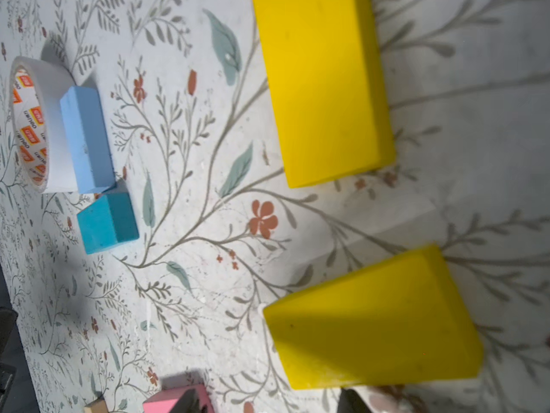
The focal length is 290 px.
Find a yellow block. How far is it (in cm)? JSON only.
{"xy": [317, 29], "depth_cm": 7.6}
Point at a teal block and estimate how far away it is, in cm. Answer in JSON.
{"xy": [106, 220], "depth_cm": 18.3}
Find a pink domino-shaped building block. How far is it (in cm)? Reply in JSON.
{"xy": [158, 406], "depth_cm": 18.2}
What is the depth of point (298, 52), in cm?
8.1
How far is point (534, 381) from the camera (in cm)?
7.2
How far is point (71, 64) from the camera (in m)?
0.209
